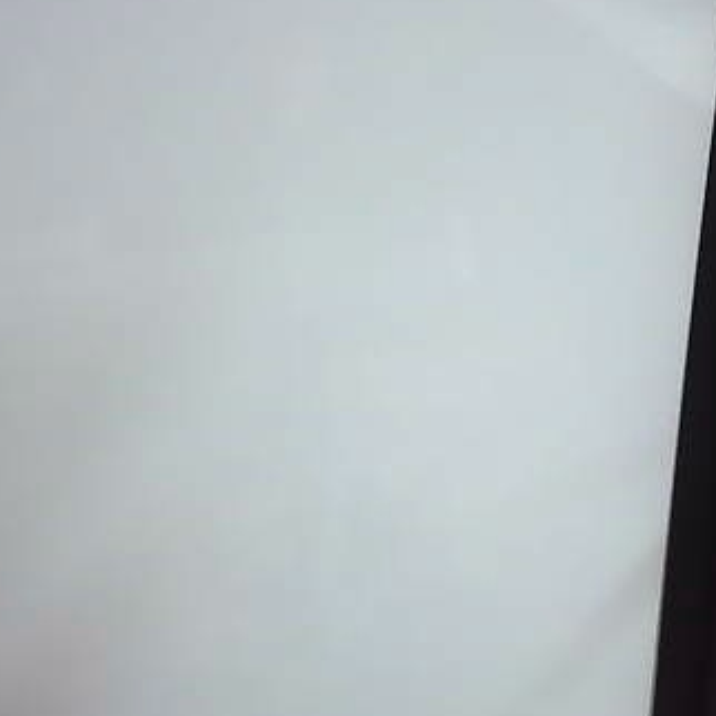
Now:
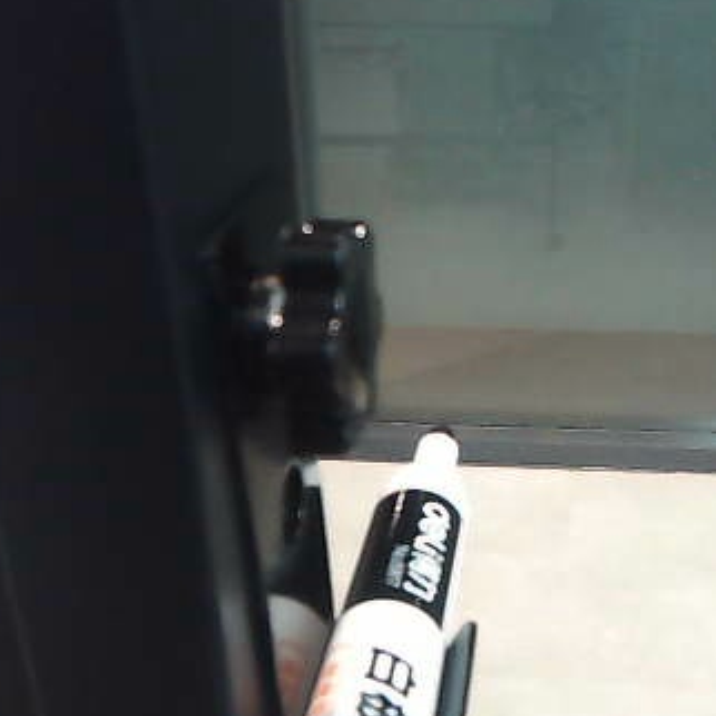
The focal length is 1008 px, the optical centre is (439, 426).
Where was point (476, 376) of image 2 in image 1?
hidden
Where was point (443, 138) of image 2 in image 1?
hidden
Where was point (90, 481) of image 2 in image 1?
out of view
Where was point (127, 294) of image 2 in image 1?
out of view
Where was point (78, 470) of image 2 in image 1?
out of view
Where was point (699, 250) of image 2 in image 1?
hidden
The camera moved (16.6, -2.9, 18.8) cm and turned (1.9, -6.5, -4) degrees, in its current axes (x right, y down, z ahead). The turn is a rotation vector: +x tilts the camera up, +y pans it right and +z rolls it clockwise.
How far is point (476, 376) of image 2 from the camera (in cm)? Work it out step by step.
Same point in image 1: hidden, so can't triangulate
Depth ≈ 197.3 cm
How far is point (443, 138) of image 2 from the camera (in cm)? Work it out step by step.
Same point in image 1: hidden, so can't triangulate
Depth ≈ 177.4 cm
